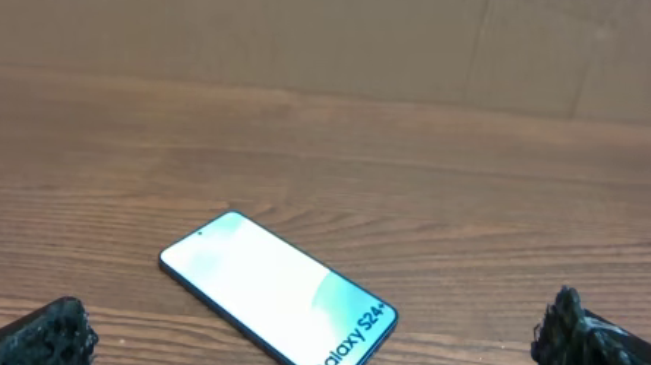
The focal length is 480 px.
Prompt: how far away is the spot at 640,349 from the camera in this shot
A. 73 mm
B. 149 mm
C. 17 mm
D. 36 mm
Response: A

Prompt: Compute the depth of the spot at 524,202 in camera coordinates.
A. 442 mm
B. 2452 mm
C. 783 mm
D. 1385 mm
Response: A

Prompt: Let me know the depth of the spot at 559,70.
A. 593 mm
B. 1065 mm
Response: A

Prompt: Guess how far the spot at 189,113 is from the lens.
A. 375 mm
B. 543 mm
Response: B

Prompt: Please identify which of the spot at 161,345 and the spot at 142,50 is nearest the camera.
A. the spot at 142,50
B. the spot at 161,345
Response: B

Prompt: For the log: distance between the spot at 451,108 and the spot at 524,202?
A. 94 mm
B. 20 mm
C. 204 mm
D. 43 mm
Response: C

